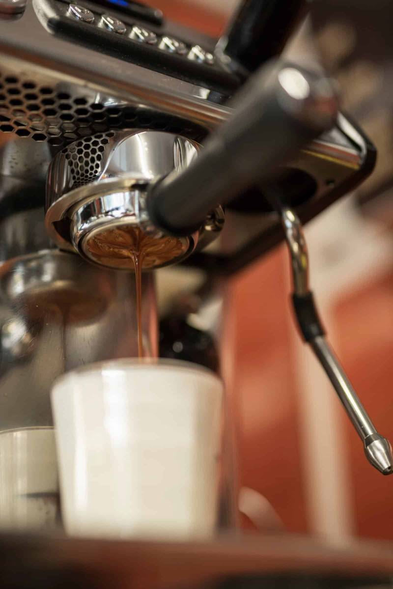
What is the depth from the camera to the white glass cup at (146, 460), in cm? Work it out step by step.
Opposite edges: (136, 358), (136, 538)
Real span across the line of sight: about 6.8 cm
Span in pixels = 538 - 358 = 180 px
Focal length: about 630 px
Distance = focal length * real span / span in pixels = 630 * 6.8 / 180 = 23.8 cm
